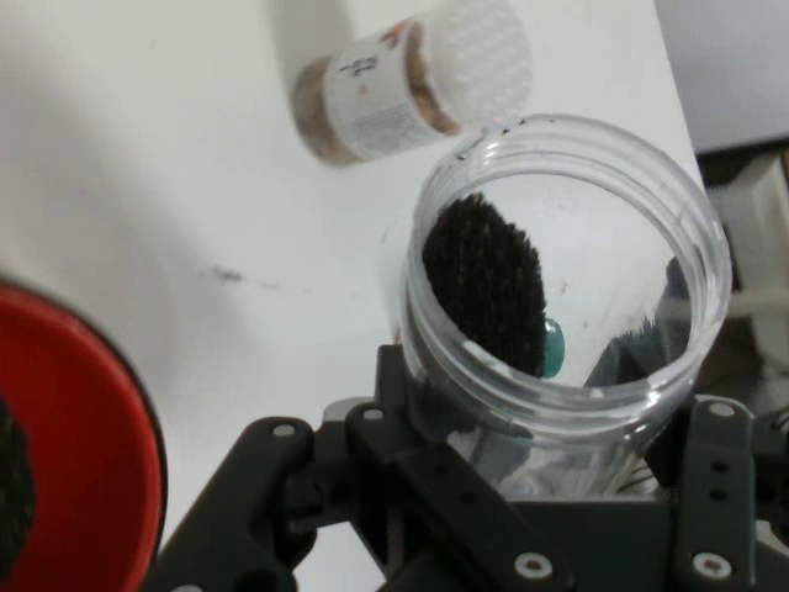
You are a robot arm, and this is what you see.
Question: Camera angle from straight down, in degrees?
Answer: 45 degrees.

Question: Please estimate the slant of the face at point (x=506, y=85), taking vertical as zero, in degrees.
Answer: 88 degrees.

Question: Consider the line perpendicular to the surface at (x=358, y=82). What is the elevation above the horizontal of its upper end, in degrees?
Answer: 0 degrees.

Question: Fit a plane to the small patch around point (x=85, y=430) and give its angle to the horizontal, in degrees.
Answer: 63 degrees.

